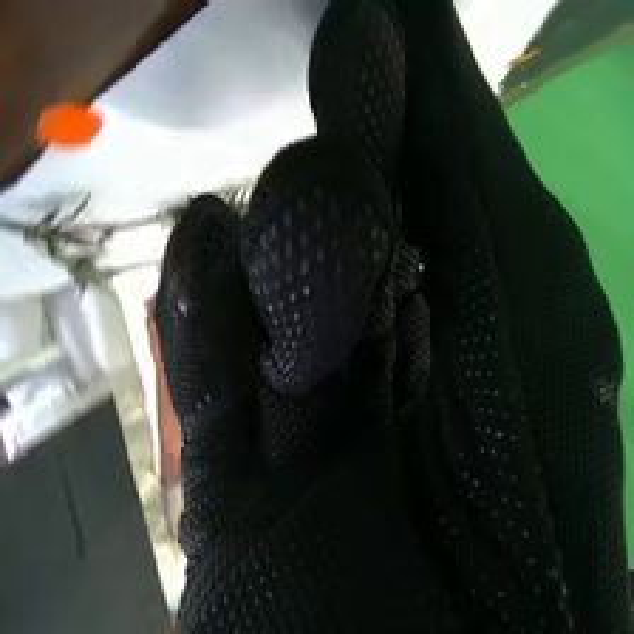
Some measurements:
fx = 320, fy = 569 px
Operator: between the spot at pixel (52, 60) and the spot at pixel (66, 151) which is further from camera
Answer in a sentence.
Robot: Of the spot at pixel (52, 60) and the spot at pixel (66, 151), the camera is farther from the spot at pixel (66, 151).
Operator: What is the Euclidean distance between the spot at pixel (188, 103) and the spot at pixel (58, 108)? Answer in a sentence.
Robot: The actual distance between the spot at pixel (188, 103) and the spot at pixel (58, 108) is close to 0.032 m.
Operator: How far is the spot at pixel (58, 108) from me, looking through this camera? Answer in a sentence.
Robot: From where the picture was taken, the spot at pixel (58, 108) is about 0.077 m away.
